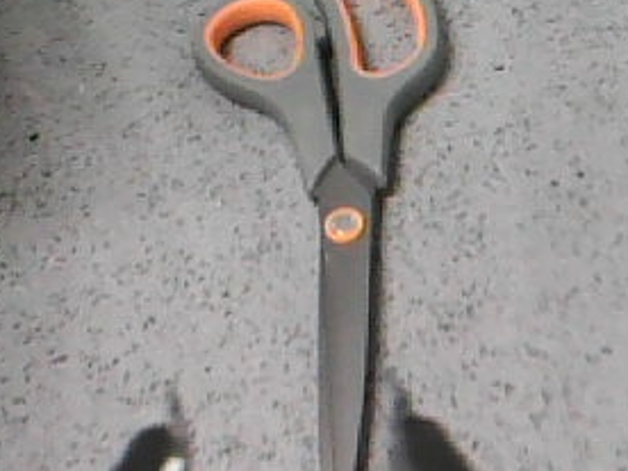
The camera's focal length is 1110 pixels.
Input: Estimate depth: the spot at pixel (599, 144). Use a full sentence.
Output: The z-distance from the camera to the spot at pixel (599, 144) is 310 millimetres.
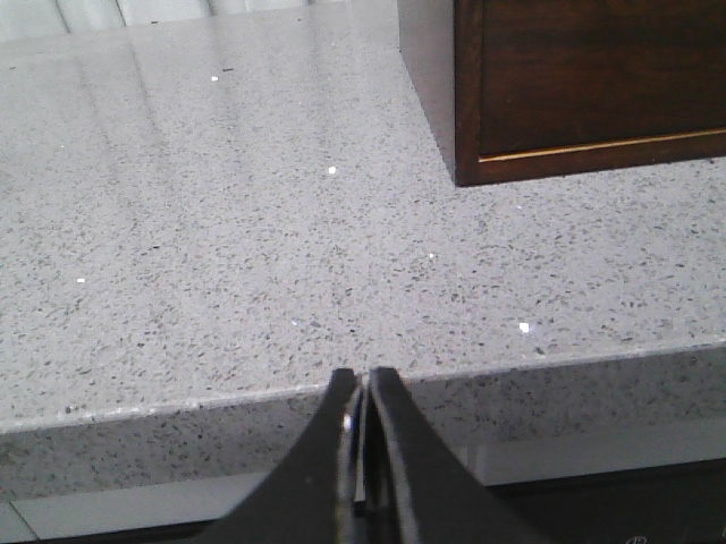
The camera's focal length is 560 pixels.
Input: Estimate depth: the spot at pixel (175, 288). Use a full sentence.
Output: The z-distance from the camera to the spot at pixel (175, 288) is 243 millimetres.
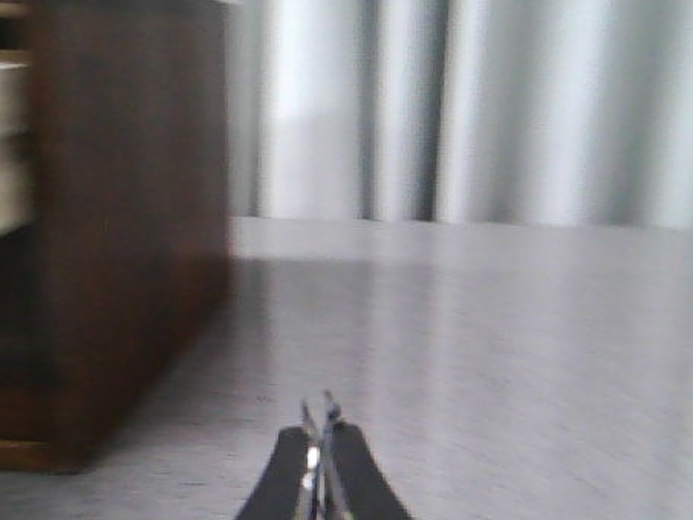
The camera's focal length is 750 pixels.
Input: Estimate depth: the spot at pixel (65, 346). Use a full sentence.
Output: The z-distance from the camera to the spot at pixel (65, 346) is 298 millimetres.
